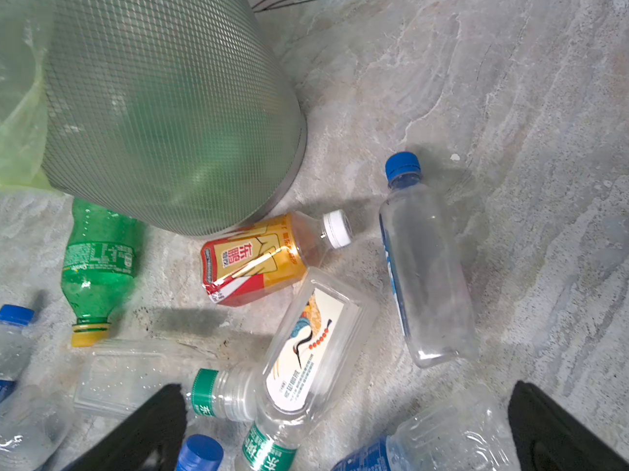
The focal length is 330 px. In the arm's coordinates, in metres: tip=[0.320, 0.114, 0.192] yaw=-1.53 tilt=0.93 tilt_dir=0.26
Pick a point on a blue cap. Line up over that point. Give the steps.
Blue cap: pixel (201, 453)
Going straight down, the gripper lands at: (409, 386)
Gap right in the picture ≈ -0.155 m
Gap up in the picture ≈ -0.043 m
Picture right, in the arm's axes = (cos(yaw), sin(yaw)) = (cos(-1.53), sin(-1.53)) = (0.041, -0.999)
Picture up, in the arm's axes = (-sin(yaw), cos(yaw)) = (0.999, 0.041)
Move = gap right × picture right + gap up × picture up = -0.155 × (0.041, -0.999) + (-0.043) × (0.999, 0.041) = (-0.049, 0.153) m
New position = tip + move = (0.320, 0.114) + (-0.049, 0.153) = (0.271, 0.267) m
Distance to move = √((-0.049)² + 0.153²) = 0.161 m
Lined up to begin with (within 0.02 m)? 0.161 ≥ 0.02, so no
